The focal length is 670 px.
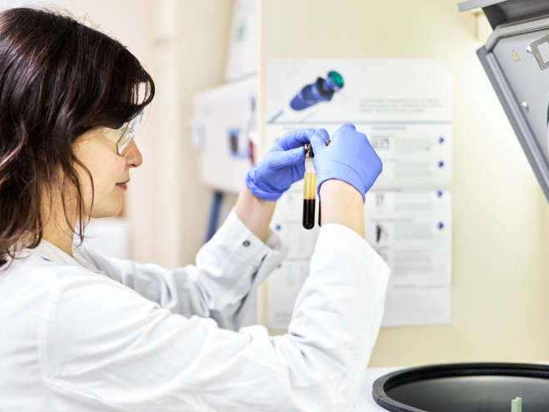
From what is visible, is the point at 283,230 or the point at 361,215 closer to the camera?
the point at 361,215

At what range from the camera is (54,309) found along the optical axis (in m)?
0.89

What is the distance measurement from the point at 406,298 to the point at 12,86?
93cm

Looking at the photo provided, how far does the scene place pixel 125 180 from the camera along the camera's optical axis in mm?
1134

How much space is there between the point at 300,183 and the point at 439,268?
357 millimetres

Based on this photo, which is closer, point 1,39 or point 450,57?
point 1,39

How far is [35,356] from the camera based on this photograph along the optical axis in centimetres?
90

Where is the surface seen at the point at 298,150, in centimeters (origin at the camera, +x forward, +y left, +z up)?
(123, -4, 10)

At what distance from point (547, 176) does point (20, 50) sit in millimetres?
1003

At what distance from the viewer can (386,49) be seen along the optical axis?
1430 millimetres

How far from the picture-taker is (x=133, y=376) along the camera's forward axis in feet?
2.95

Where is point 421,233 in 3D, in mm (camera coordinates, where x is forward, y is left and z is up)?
(1462, -316, -59)

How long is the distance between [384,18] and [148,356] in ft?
2.93

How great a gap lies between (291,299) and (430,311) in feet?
1.01

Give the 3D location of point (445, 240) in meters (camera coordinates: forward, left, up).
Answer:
(1.48, -0.37, -0.08)

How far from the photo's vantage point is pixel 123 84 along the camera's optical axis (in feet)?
3.44

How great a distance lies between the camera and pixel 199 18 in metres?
2.36

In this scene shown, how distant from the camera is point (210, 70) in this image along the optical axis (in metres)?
2.42

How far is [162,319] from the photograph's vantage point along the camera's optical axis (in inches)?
36.7

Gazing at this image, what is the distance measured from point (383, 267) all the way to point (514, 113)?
519mm

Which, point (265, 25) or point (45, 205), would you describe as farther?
point (265, 25)
